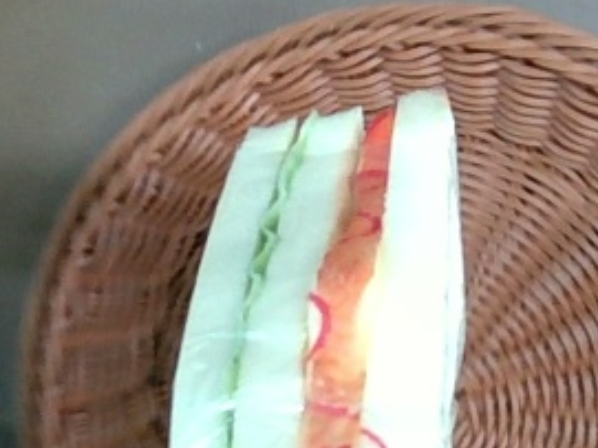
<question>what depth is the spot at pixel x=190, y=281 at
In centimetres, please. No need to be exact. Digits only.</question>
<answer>35</answer>
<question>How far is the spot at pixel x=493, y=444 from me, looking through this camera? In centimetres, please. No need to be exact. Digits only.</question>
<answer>33</answer>
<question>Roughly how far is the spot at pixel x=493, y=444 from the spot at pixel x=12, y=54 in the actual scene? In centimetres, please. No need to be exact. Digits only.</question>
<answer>25</answer>
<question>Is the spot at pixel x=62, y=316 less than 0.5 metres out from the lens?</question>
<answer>yes</answer>
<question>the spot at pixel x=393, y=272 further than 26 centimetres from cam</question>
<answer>no</answer>
